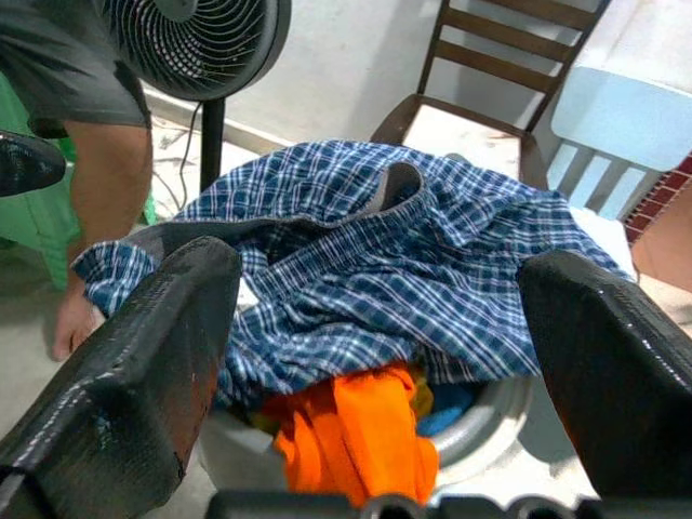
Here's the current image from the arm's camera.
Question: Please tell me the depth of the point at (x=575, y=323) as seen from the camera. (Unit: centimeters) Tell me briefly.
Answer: Looks like 8.0 cm.

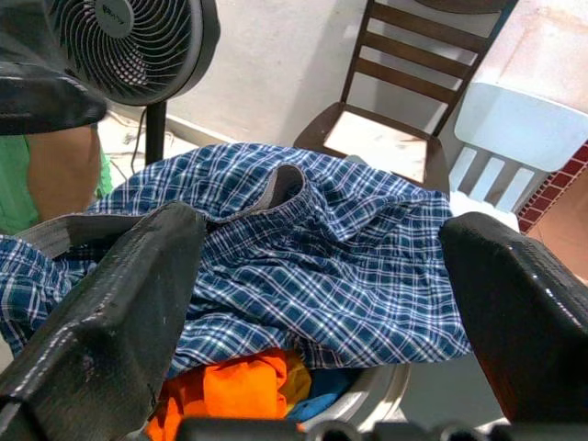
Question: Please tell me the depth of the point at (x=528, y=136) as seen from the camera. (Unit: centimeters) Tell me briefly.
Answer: Looks like 110.9 cm.

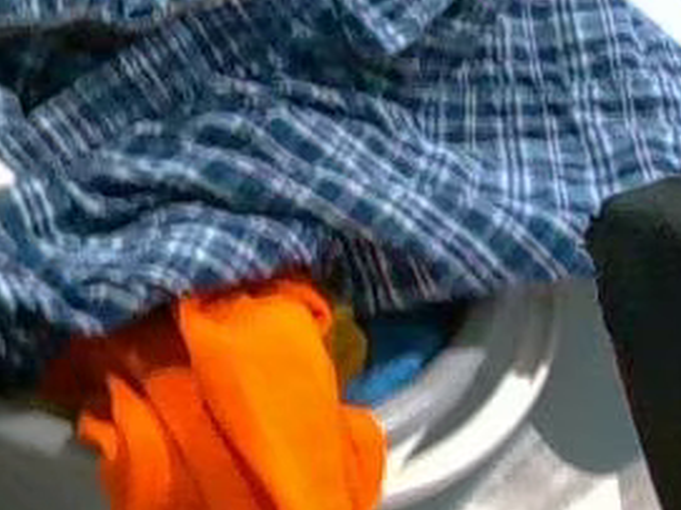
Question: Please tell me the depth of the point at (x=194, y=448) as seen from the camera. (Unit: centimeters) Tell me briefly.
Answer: Looks like 34.7 cm.

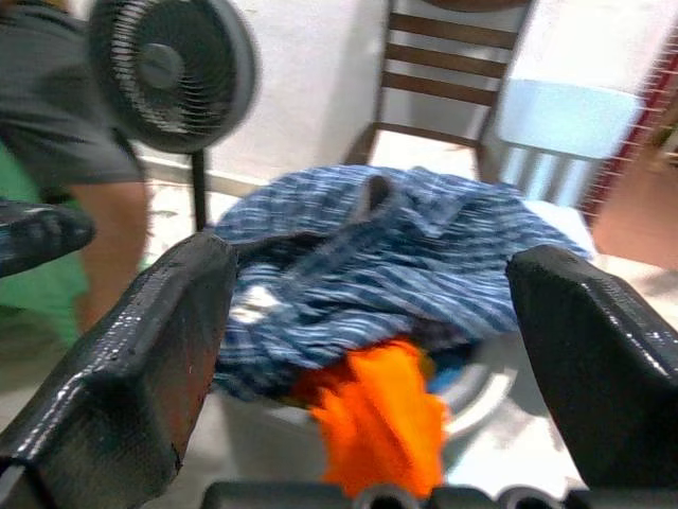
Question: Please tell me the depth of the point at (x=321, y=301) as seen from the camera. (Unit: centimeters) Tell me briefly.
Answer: Looks like 39.8 cm.

